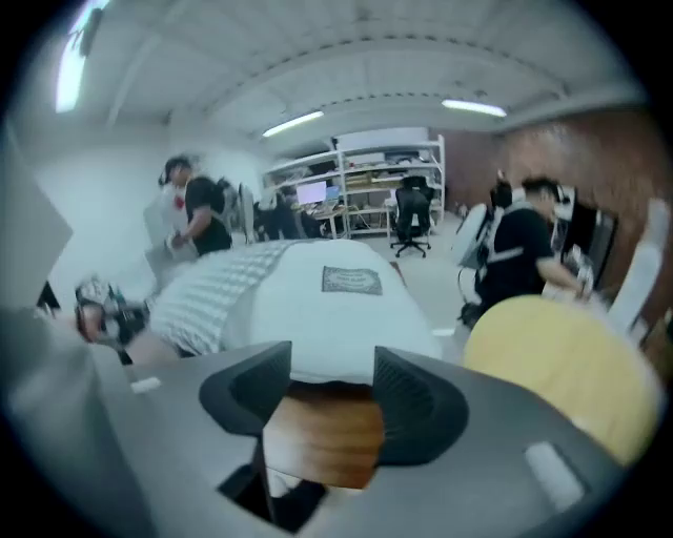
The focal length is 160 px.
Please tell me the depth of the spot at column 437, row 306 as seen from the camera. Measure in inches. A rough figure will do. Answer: 48 inches
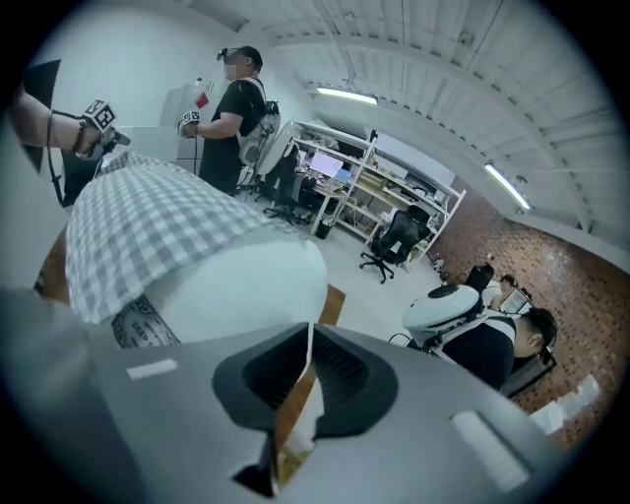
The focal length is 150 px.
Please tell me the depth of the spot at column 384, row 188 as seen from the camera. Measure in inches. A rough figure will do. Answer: 98 inches
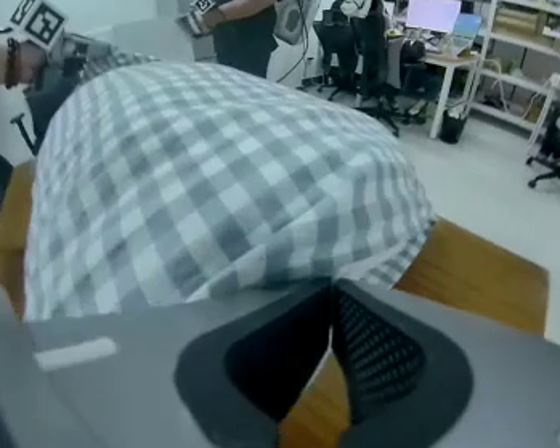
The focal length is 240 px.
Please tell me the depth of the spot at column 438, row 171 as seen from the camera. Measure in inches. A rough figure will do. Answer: 56 inches
